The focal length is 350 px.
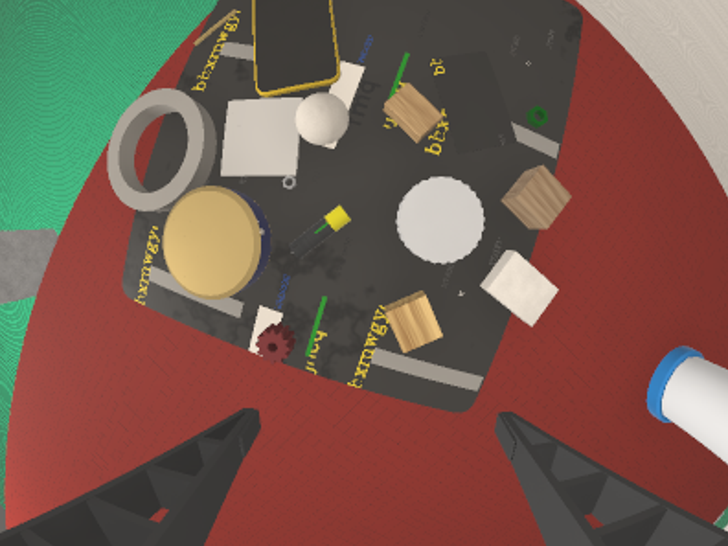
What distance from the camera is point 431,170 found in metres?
0.26

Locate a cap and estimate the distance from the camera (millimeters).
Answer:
(440, 219), 236 millimeters

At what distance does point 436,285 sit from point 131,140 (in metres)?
0.30

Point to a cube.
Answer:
[537, 197]

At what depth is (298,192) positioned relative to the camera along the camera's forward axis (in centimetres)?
26.6

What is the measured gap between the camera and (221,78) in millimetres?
255

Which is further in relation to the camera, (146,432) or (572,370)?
(146,432)

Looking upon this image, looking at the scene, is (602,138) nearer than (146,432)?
Yes

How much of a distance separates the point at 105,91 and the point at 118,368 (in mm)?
1498

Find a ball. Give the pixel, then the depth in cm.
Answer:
(322,118), 22.1 cm

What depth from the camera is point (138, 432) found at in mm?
305

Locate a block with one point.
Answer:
(412, 320)

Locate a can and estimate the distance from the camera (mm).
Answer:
(216, 241), 238 mm

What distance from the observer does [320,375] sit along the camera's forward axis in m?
0.28

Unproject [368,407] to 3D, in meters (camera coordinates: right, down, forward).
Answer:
(0.003, 0.116, 0.289)

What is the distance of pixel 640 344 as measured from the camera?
0.28 m

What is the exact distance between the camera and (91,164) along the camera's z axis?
3.771ft

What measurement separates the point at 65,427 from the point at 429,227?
0.51 meters

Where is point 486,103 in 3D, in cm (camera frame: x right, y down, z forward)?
(9.9, -13.8, 25.1)

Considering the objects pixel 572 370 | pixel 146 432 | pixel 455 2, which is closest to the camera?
pixel 455 2

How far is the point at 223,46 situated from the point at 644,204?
42.3 centimetres

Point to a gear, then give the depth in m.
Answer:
(278, 339), 0.258 m

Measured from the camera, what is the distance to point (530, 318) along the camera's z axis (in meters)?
0.25
